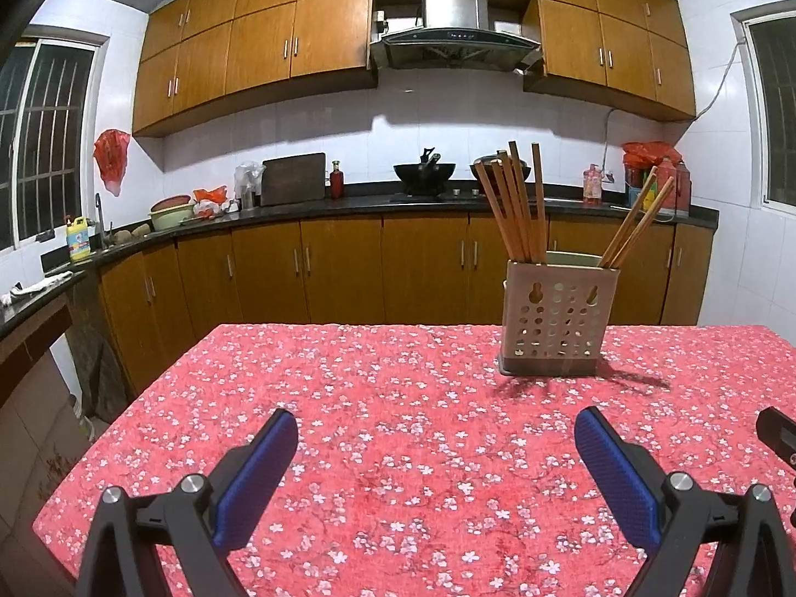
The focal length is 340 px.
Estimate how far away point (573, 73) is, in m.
1.324
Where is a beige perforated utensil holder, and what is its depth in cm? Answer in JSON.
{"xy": [555, 318], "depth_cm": 37.2}
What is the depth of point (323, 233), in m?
1.399
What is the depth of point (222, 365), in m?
0.405
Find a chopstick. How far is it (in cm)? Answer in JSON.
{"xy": [625, 227], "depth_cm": 31.5}
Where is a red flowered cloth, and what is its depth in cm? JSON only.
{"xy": [437, 526], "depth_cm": 21.2}
